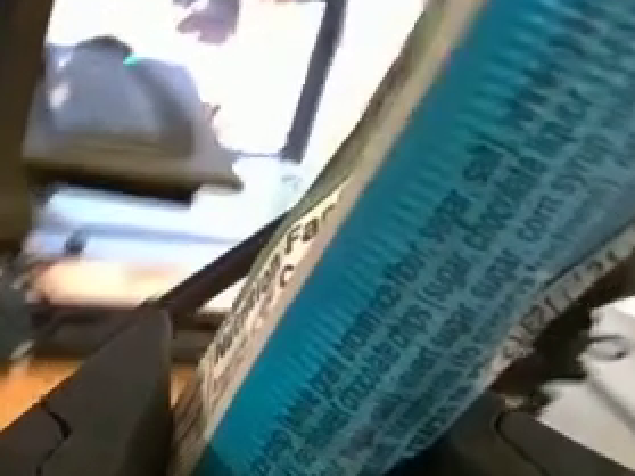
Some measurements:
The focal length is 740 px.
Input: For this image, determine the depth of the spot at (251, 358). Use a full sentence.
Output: The estimated depth of the spot at (251, 358) from the camera is 2.8 inches.
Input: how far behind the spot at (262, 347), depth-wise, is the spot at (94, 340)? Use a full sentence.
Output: The spot at (94, 340) is farther from the camera than the spot at (262, 347) by 21.5 inches.
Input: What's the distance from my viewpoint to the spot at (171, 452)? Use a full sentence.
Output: In this image, the depth of the spot at (171, 452) is roughly 3.4 inches.
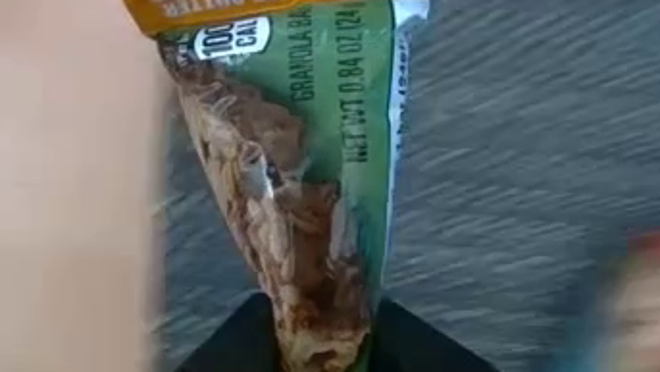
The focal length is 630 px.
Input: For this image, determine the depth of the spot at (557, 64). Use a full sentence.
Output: The estimated depth of the spot at (557, 64) from the camera is 6.0 inches.
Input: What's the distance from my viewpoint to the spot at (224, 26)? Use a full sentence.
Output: In this image, the depth of the spot at (224, 26) is roughly 3.4 inches.
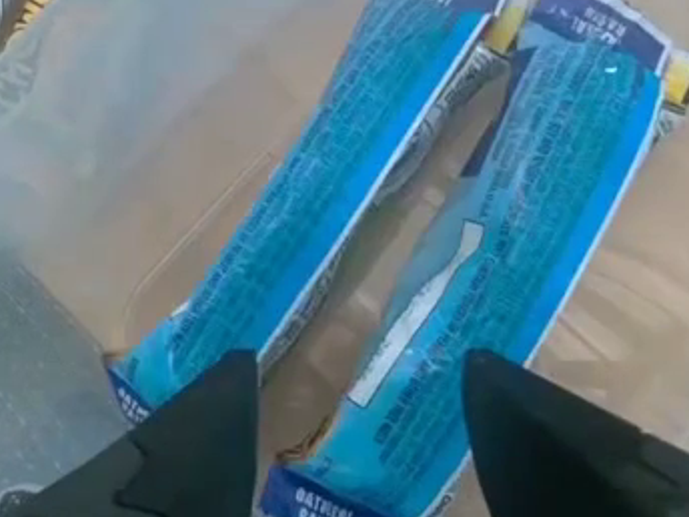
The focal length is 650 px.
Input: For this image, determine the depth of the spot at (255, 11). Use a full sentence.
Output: The estimated depth of the spot at (255, 11) from the camera is 7.2 inches.
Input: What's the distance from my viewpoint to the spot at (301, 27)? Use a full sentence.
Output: In this image, the depth of the spot at (301, 27) is roughly 7.1 inches.
